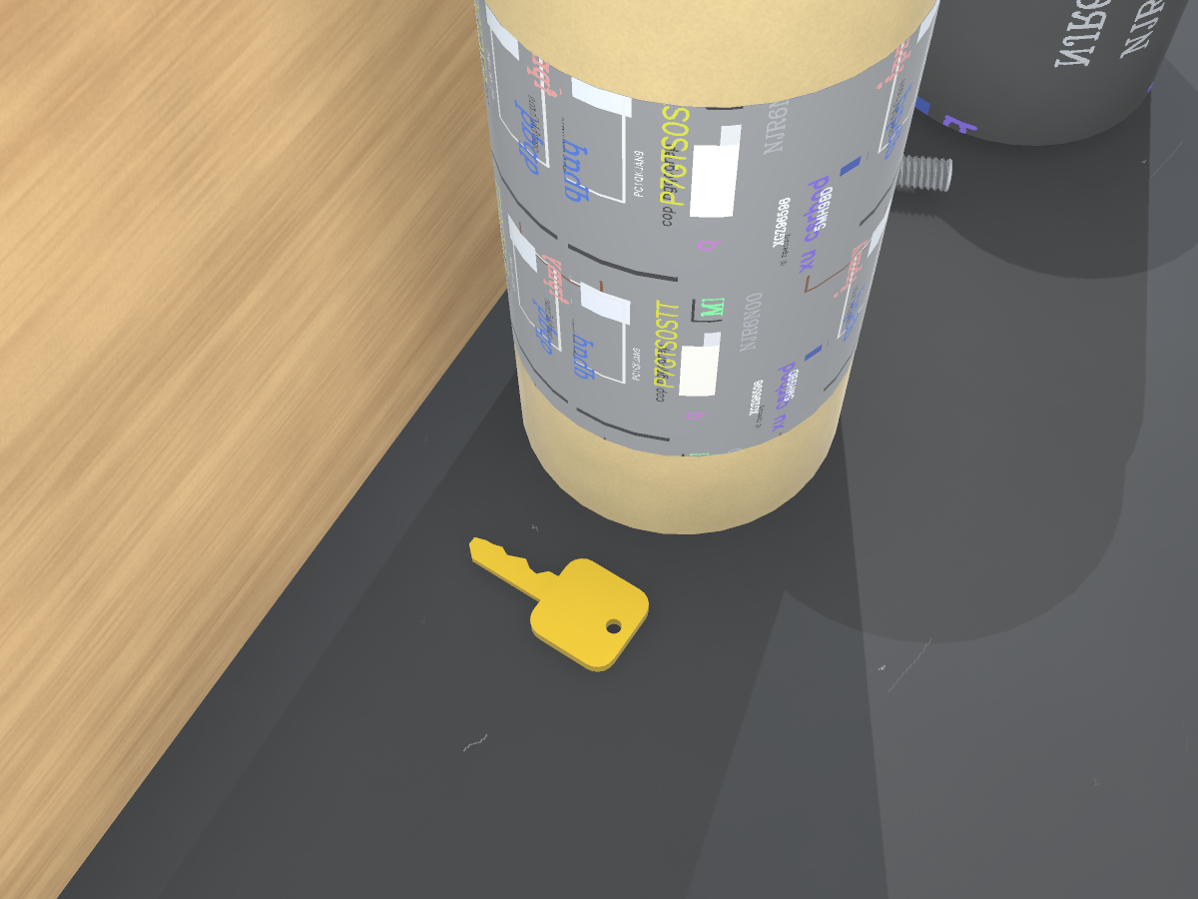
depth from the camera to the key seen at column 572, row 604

It's 36.0 centimeters away.

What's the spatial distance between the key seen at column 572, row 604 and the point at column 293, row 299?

I'd say 10.6 centimeters.

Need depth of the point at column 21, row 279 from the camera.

That's 22.9 centimeters.

